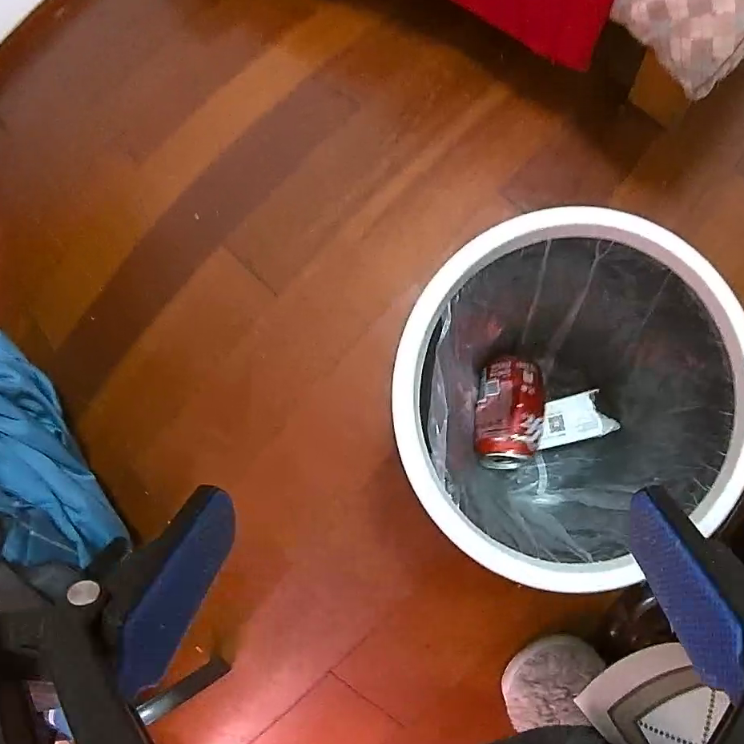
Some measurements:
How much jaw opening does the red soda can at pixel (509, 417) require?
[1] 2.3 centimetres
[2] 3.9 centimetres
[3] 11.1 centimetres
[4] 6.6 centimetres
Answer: 4
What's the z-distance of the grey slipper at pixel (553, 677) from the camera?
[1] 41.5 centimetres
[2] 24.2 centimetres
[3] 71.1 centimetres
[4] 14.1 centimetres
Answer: 1
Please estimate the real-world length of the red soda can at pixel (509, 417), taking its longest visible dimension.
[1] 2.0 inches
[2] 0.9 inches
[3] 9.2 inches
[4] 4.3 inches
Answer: 4
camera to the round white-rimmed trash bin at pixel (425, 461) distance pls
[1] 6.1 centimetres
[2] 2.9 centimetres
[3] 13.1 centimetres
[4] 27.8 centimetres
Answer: 4
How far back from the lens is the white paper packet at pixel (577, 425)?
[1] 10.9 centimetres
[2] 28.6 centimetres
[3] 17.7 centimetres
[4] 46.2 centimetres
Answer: 4
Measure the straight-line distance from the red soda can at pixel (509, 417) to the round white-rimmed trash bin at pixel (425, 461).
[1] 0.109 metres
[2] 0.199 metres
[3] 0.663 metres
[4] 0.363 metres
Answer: 2
